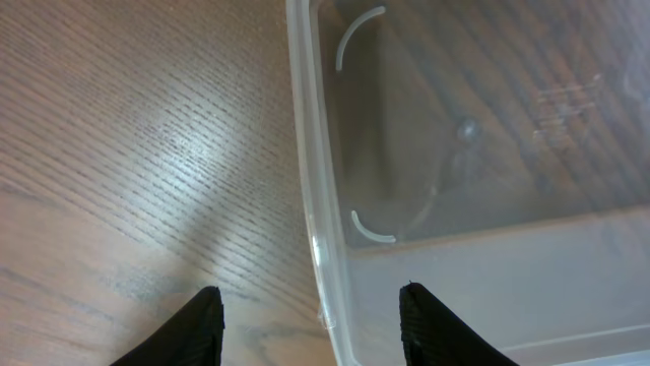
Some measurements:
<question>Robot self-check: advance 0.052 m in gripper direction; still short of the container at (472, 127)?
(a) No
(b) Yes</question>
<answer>b</answer>
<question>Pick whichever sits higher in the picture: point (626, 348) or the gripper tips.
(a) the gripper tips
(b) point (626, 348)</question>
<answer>a</answer>
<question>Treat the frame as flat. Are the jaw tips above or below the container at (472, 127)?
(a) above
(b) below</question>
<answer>b</answer>
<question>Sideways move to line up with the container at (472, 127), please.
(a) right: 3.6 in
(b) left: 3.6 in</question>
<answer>a</answer>
